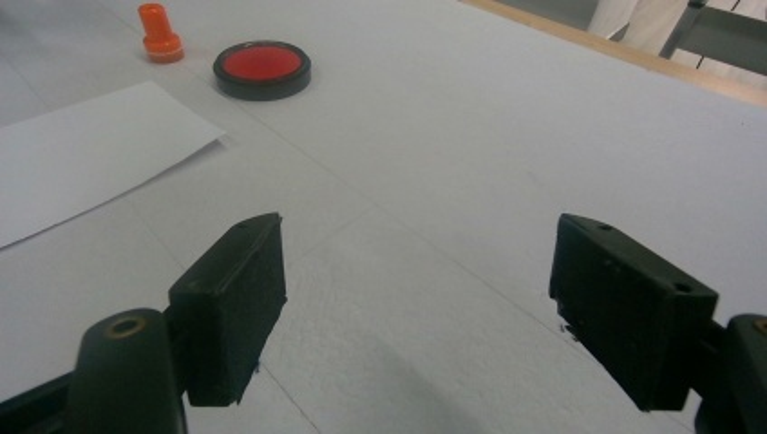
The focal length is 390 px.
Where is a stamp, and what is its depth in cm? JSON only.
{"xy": [160, 33], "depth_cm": 28.7}
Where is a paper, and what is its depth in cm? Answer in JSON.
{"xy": [85, 152], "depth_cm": 22.2}
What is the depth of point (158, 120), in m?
0.247
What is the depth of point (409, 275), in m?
0.177
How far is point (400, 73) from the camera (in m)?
0.310
